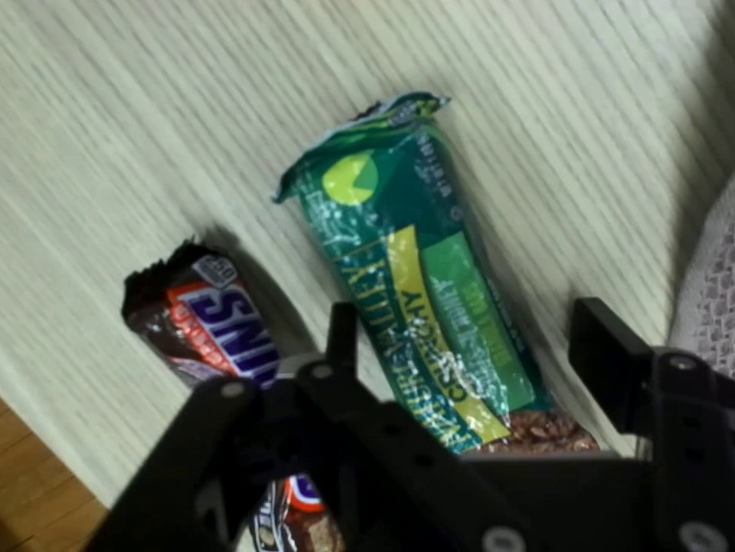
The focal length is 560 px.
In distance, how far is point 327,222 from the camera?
14.3cm

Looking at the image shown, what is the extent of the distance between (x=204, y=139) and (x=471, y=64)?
3.10 inches

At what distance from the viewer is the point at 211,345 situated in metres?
0.150

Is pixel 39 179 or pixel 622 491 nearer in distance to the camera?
pixel 622 491

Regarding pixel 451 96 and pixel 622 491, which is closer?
pixel 622 491

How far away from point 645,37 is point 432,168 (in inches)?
2.74

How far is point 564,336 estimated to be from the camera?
174 mm

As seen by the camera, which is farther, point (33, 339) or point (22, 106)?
point (33, 339)

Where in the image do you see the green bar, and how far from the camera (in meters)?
(423, 287), 0.145 meters

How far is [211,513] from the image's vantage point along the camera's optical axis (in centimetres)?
9.2

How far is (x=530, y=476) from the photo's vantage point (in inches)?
3.56

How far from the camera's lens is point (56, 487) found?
107.3cm

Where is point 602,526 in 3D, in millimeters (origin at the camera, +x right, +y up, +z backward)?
(33, -35, -80)

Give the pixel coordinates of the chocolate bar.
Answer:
(207,319)

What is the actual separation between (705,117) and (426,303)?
3.65 inches

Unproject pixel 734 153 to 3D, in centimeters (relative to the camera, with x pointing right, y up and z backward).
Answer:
(10.2, 3.4, -15.6)

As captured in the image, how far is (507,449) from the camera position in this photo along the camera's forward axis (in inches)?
6.24

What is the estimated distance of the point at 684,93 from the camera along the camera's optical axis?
15.2 centimetres

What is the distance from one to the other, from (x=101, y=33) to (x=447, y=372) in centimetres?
13.5
